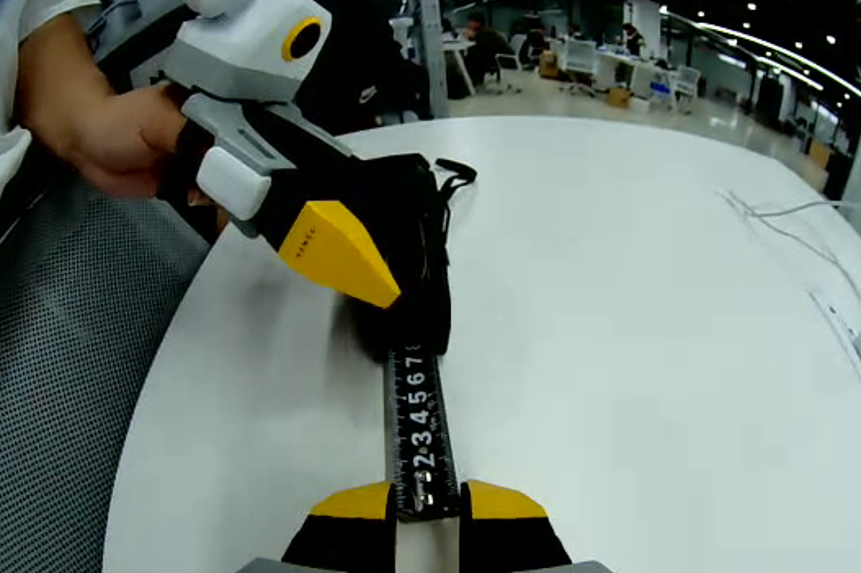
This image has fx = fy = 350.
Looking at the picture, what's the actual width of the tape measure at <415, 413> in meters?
0.023
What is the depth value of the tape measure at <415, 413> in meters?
0.141
